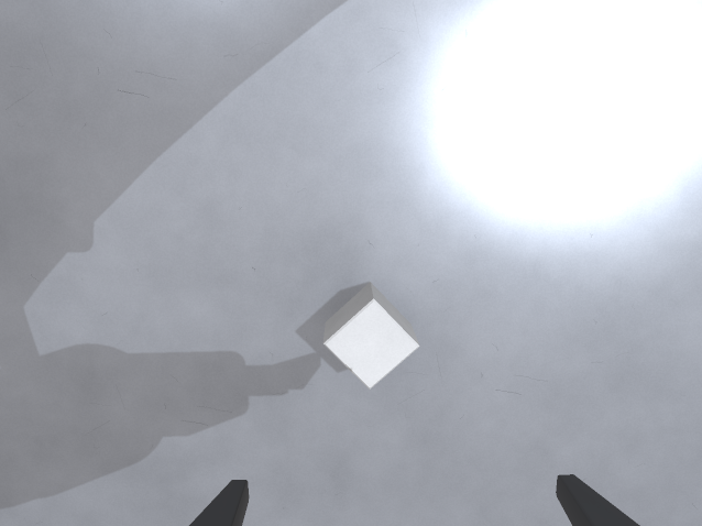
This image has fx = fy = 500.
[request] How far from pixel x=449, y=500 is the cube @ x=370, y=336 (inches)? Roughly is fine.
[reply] My estimate is 5 in.
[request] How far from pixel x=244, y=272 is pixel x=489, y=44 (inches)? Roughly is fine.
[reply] My estimate is 6 in.
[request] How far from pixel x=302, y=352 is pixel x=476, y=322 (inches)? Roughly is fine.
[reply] My estimate is 3 in.
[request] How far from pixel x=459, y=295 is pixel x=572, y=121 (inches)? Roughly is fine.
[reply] My estimate is 4 in.
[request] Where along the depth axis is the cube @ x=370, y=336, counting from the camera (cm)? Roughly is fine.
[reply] Around 21 cm.
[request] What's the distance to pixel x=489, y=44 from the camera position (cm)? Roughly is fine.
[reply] The camera is 21 cm from pixel x=489, y=44.
